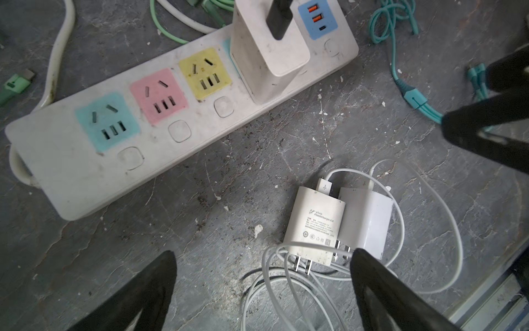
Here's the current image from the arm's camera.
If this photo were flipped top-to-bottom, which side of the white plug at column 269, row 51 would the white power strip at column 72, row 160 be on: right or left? left
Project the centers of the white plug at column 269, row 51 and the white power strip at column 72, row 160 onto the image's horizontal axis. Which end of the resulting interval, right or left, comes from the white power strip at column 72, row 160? left
